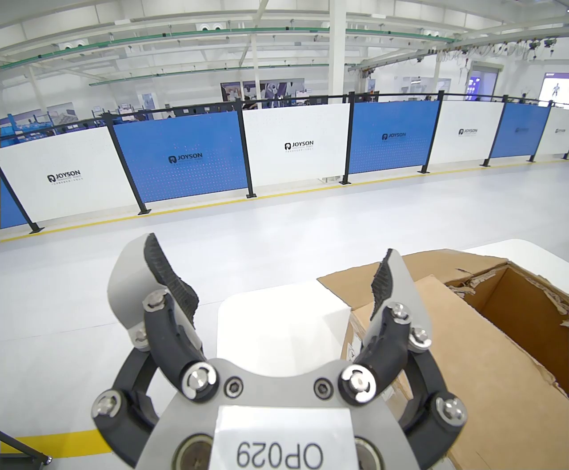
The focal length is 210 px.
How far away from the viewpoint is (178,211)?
2658 millimetres

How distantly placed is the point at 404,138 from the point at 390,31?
22.063ft

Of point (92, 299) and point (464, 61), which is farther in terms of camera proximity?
point (464, 61)

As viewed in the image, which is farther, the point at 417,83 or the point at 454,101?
the point at 417,83

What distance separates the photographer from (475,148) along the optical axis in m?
3.349

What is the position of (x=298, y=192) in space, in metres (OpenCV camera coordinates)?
(0.306, -0.663, 2.940)

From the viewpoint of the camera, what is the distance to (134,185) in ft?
8.501

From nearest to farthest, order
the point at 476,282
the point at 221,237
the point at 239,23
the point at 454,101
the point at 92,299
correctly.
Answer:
1. the point at 476,282
2. the point at 92,299
3. the point at 221,237
4. the point at 454,101
5. the point at 239,23

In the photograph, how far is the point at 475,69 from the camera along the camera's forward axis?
23.452ft

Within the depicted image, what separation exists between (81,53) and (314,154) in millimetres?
8832

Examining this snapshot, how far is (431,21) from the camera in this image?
6074 millimetres

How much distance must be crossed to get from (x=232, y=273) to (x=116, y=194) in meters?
2.084

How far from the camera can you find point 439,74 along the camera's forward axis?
7.543m

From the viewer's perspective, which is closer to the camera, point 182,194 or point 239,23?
point 182,194

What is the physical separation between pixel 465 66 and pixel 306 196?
32.730 feet

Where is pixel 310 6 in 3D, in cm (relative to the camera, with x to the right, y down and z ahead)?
(101.8, -706.6, 597.6)

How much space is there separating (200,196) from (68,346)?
7.017ft

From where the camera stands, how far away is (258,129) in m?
2.581

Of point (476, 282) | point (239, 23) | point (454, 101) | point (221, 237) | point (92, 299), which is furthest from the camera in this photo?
point (239, 23)

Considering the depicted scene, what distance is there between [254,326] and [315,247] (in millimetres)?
1458

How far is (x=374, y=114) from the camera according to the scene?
277.0 cm

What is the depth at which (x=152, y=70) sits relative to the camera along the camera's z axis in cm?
697.2

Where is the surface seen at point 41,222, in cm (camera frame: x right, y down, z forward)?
(-307.1, -23.0, 257.9)
